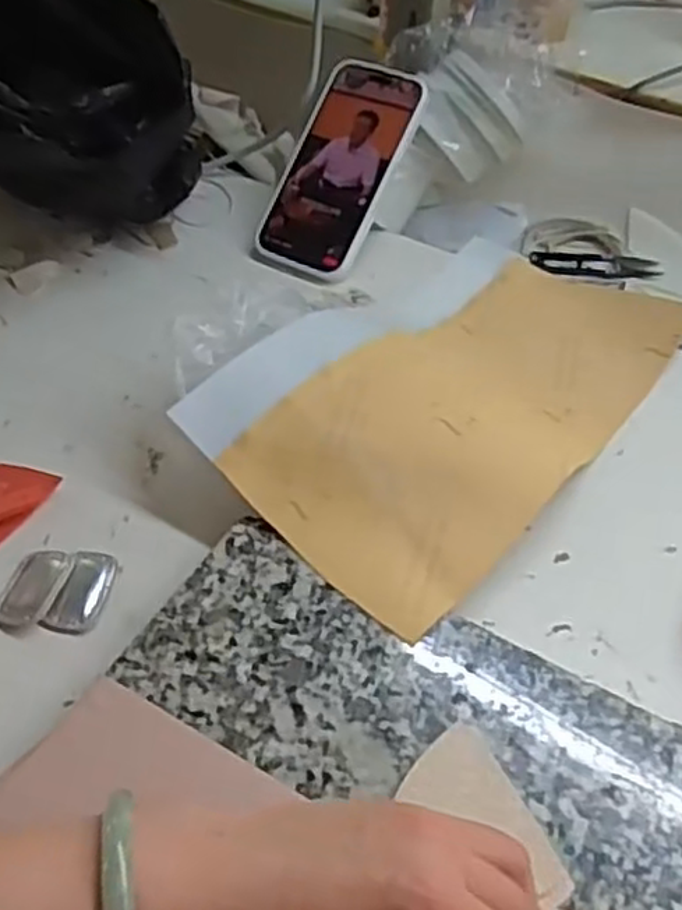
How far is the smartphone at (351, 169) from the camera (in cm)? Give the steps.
Edges: (387, 67), (293, 270)
Physical span across the line of sight: about 17.2 cm
Span in the image = sqrt((387 - 293)^2 + (270 - 67)^2) = 224 px
Focal length: about 920 px
Distance = focal length * physical span / span in the image = 920 * 17.2 / 224 = 70.6 cm
